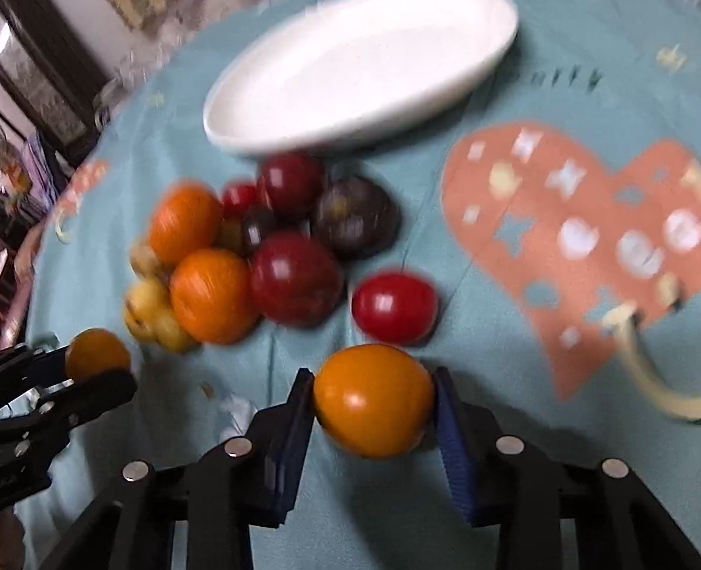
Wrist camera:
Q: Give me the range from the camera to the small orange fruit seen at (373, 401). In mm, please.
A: 96 mm
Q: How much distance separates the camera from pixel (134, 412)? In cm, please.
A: 18.5 cm
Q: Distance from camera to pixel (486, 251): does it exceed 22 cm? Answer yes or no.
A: no
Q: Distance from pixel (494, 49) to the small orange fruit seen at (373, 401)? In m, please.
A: 0.187 m
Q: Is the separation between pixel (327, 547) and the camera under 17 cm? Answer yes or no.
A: yes
